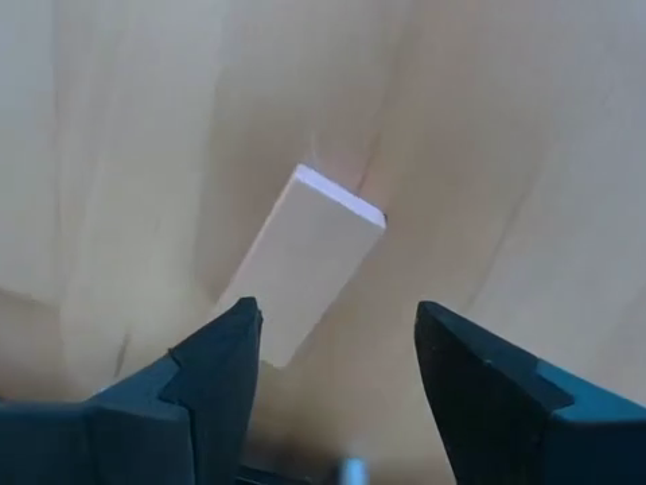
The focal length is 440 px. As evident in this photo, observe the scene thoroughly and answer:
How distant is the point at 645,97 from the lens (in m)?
0.121

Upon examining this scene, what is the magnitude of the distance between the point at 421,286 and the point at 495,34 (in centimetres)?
7.6

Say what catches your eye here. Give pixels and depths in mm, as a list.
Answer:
- pale wood block (308, 264): 137 mm

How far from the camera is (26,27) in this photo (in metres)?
0.118

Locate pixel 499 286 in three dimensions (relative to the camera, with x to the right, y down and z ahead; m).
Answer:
(0.057, 0.014, 0.144)

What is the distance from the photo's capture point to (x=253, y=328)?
9.2 cm

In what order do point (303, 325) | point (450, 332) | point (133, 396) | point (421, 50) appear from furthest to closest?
point (303, 325)
point (421, 50)
point (450, 332)
point (133, 396)

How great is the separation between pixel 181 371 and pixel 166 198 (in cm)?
8.2

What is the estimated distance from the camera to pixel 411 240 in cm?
13.9

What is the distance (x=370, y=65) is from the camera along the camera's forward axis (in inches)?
4.71

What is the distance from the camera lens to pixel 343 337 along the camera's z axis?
0.155 meters

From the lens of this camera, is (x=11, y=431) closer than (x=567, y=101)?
Yes

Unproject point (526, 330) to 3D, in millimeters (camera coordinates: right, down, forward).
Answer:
(69, 30, 151)

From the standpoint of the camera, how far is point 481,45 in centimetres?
11.7

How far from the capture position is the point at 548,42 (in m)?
0.116

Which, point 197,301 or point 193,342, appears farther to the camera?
point 197,301

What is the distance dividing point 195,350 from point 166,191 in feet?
0.248
